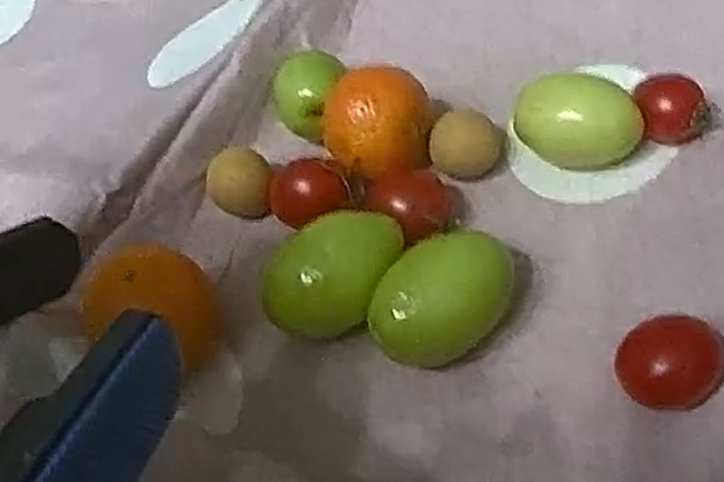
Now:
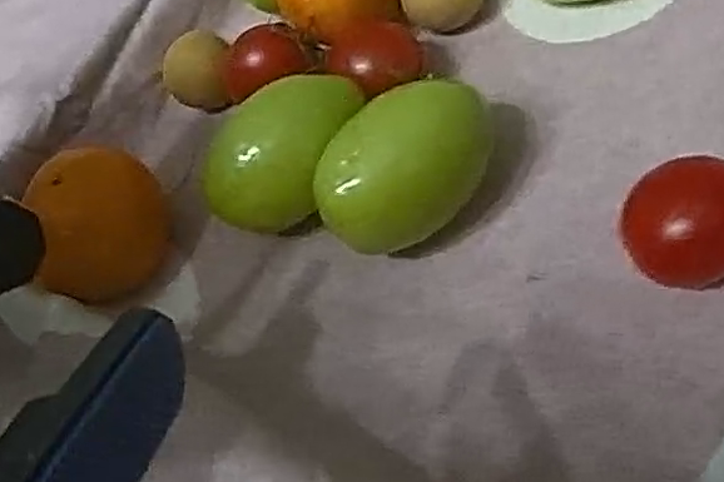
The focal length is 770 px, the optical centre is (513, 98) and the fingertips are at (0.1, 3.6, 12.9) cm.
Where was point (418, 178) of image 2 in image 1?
[457, 312]
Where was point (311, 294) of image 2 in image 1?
[356, 395]
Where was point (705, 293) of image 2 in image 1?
[676, 415]
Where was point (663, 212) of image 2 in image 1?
[647, 354]
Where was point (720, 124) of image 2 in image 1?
[692, 284]
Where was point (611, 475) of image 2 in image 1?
out of view
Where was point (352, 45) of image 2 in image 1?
[391, 187]
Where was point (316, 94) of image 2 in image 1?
[369, 232]
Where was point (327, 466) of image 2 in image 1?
out of view
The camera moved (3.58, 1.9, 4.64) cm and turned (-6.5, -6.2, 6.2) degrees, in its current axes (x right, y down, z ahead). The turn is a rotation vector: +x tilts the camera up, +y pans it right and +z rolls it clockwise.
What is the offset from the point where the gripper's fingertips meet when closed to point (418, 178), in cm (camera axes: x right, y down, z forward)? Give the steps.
In image 1: (457, 312)
Lens distortion: small
With the camera's turn undone = (457, 312) rotated by (6.5, 6.2, -6.2) degrees = (559, 221)
Shift in x = 559 - 418 = 141 px
Pixels from centre = 559 - 513 = 46 px
Depth = (focal length × move right - pixels from centre × move ahead) / shift = (770 × 3.58 - 46 × 4.64) / 141 = (2756.6 - 213.44) / 141 = 2543.16 / 141 = 18.0 cm
Right of the camera = (x - centre x) × depth / focal length = (418 - 513) × 18.0 / 770 = -2.2 cm
Down from the camera = (y - centre y) × depth / focal length = (178 - 98) × 18.0 / 770 = 1.9 cm
Offset = (right, down, depth) - fingertips = (-2.2, 1.9, 18.0) - (0.1, 3.6, 12.9) = (-2.3, -1.7, 5.1) cm
Between the fingers? no
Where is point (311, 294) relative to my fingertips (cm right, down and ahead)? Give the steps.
In image 1: (356, 395)
Lens distortion: large, but it mostly cancels out here
With the camera's turn undone = (356, 395) rotated by (6.5, 6.2, -6.2) degrees = (472, 305)
Shift in x = 472 - 311 = 161 px
Pixels from centre = 472 - 513 = -41 px
Depth = (focal length × move right - pixels from centre × move ahead) / shift = (770 × 3.58 - (-41) × 4.64) / 161 = (2756.6 - (-190.24)) / 161 = 2946.84 / 161 = 18.3 cm
Right of the camera ≈ -5.0 cm
Down from the camera ≈ 4.9 cm
Offset = (right, down, depth) - fingertips = (-5.0, 4.9, 18.3) - (0.1, 3.6, 12.9) = (-5.1, 1.3, 5.4) cm
Between the fingers? no
